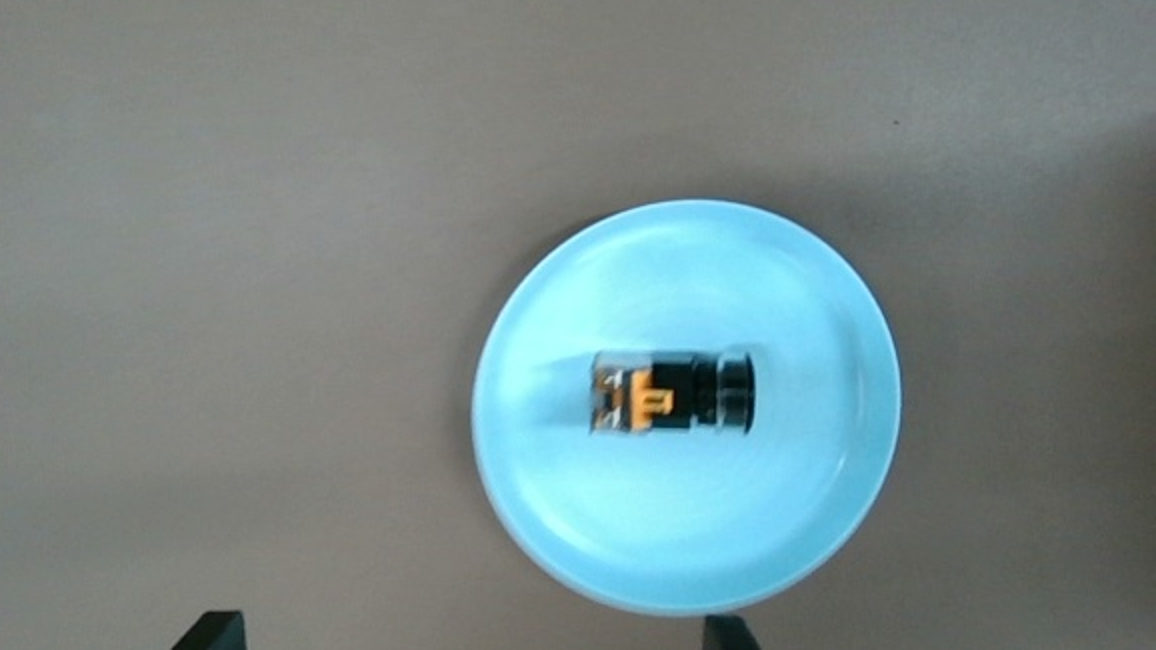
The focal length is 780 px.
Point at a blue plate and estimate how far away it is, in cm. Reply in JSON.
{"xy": [673, 521], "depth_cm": 36.2}
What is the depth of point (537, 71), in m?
0.328
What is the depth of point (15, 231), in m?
0.341
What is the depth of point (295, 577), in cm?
37.2
